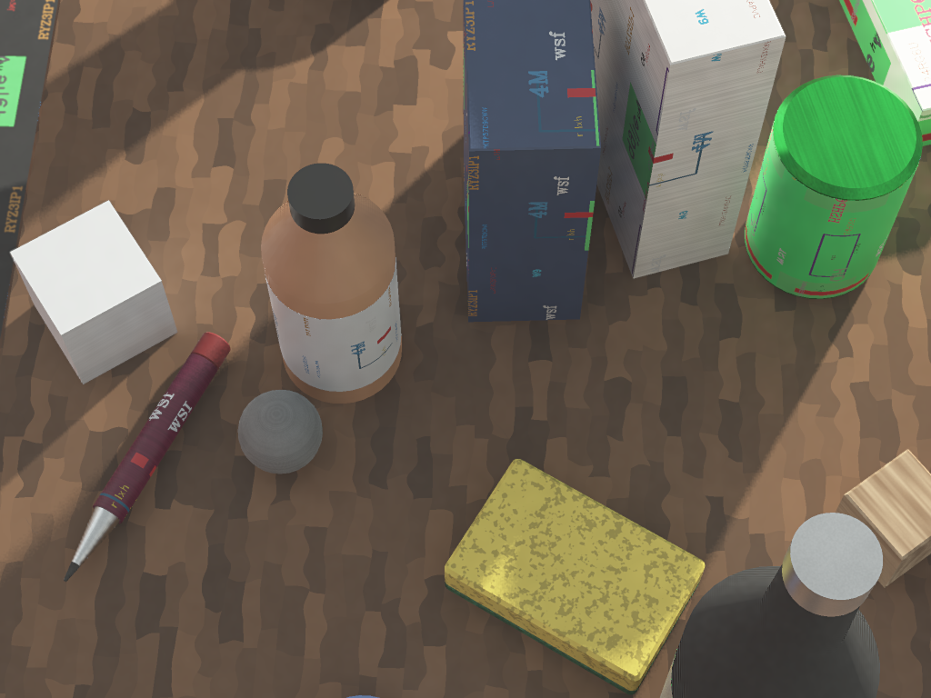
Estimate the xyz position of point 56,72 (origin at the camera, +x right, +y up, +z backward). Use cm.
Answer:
(-23.7, 16.1, -102.7)

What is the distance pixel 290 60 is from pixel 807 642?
1.795ft

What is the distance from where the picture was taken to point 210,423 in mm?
926

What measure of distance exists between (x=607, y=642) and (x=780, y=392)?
177mm

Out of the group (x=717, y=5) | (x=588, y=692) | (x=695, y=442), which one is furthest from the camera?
(x=695, y=442)

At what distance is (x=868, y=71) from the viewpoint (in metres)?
1.027

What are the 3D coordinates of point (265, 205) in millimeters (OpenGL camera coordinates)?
(-112, 80, -986)

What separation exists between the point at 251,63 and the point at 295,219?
0.252 meters

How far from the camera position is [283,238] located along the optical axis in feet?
2.711

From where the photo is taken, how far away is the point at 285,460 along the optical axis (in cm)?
88.5

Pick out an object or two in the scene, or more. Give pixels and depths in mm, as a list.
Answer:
- box (528,156): 809 mm
- sponge (574,575): 860 mm

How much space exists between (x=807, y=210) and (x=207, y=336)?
31.6cm

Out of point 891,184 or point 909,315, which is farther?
point 909,315

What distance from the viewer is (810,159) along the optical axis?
0.870 m

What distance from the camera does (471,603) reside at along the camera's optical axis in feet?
2.889

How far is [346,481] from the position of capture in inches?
35.89

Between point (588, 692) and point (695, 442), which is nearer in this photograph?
point (588, 692)

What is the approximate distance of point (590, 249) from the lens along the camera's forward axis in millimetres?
974
